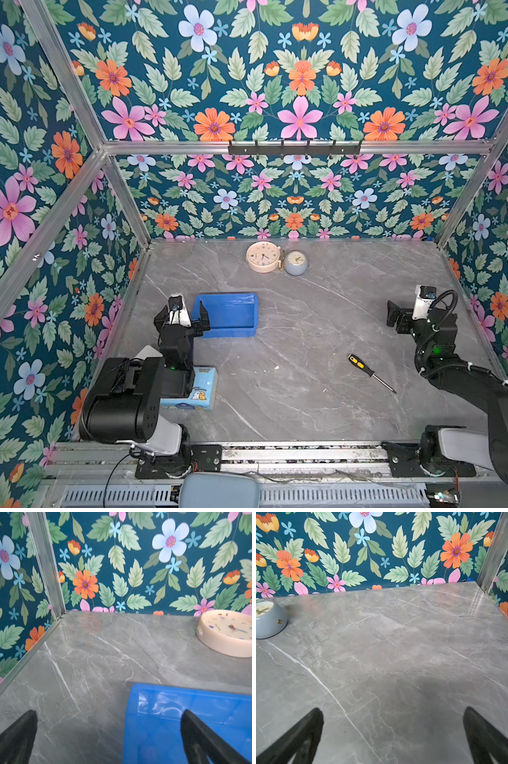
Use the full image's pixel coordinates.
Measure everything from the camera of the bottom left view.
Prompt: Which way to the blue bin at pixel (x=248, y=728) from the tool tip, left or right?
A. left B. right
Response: B

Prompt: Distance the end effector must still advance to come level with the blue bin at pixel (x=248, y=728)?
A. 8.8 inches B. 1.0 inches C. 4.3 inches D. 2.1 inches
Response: D

